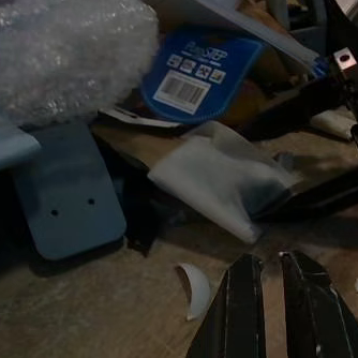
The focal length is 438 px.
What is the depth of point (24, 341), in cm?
21.9
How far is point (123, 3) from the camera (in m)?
0.246
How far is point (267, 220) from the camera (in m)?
0.259
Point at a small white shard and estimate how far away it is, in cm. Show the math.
Position in the image: (197, 288)
Endpoints: (185, 292), (211, 286)
Apparent span = sqrt((211 - 185)^2 + (292 - 286)^2) = 27 px
Physical span: about 1.5 cm
Distance from the camera = focal length * physical span / apparent span = 438 * 1.5 / 27 = 24.3 cm
